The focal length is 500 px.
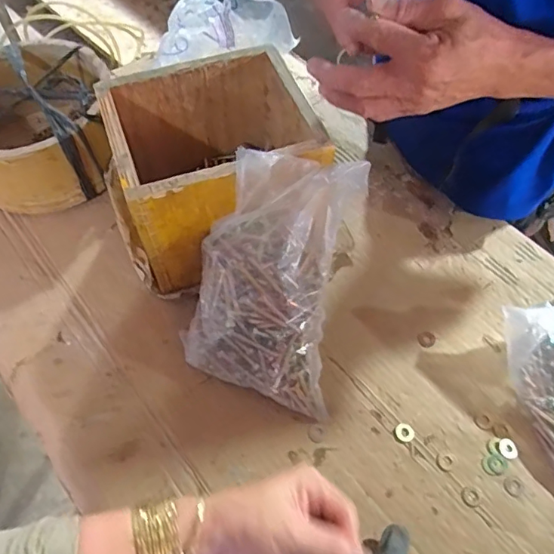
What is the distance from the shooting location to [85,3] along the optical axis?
2311mm

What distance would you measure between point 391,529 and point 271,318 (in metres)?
0.219

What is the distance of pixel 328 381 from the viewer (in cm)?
54.5

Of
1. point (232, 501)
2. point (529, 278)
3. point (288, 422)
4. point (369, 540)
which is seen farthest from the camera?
point (529, 278)

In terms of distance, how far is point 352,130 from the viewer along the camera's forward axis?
759mm

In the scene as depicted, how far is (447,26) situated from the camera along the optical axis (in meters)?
0.398

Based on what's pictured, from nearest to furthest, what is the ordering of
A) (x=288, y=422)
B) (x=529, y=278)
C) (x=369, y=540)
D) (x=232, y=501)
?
(x=232, y=501) → (x=369, y=540) → (x=288, y=422) → (x=529, y=278)

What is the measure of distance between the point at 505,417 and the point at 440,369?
80 mm

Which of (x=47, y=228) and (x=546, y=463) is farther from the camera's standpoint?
(x=47, y=228)

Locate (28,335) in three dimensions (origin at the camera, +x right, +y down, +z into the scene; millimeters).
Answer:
(-289, 68, 575)

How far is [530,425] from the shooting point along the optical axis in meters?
0.516

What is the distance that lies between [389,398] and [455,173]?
0.282 m

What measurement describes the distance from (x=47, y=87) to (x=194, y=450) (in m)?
0.493

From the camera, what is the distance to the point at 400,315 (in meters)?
0.593

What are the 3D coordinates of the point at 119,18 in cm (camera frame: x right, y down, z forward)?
(-71.6, -117.7, 225.5)

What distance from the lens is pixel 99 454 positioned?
1.638ft

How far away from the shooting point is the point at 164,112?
58.2 cm

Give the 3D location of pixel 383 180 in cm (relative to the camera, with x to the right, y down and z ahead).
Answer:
(15.2, -13.8, 70.5)

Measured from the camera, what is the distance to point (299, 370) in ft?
1.634

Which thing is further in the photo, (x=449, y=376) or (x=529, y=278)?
(x=529, y=278)

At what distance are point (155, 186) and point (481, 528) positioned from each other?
445 mm

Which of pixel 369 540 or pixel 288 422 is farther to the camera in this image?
pixel 288 422

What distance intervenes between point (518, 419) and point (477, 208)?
25.3 cm
